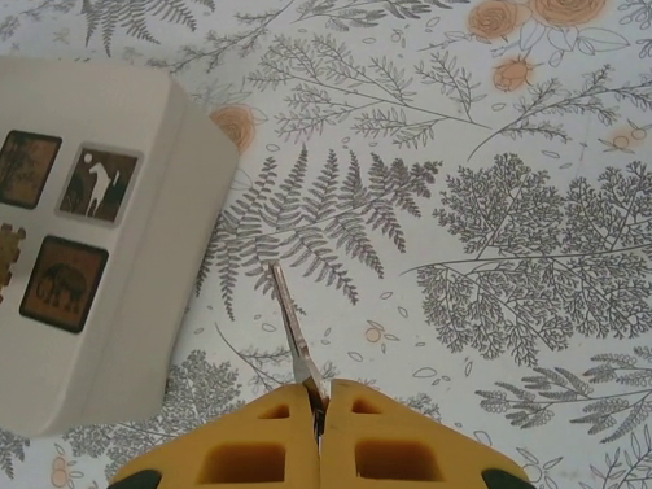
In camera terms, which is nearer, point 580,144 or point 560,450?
point 560,450

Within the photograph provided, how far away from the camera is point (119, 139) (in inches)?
9.43

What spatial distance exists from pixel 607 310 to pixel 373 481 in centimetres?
21.7

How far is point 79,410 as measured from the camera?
226 mm

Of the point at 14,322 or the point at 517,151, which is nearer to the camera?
the point at 14,322

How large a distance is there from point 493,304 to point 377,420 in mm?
193

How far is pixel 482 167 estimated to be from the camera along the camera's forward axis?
0.274 metres

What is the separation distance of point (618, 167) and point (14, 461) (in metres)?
0.382

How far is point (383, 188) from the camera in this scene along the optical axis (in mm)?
287

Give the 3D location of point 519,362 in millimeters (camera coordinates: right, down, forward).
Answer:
(92, 56, 246)

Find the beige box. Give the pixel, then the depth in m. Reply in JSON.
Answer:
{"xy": [121, 305], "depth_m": 0.240}

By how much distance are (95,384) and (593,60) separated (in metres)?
0.300

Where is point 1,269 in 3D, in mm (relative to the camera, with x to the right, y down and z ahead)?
(-155, 12, 240)

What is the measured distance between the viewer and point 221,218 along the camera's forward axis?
0.313m

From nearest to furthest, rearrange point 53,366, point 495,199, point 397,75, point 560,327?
point 53,366 → point 560,327 → point 495,199 → point 397,75

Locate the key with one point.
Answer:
[292, 328]

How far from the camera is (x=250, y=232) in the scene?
30.4cm

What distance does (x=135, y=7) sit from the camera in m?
0.382

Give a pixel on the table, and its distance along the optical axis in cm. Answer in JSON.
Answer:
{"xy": [523, 175], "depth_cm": 26.7}

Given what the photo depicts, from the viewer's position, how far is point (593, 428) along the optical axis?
0.231 meters
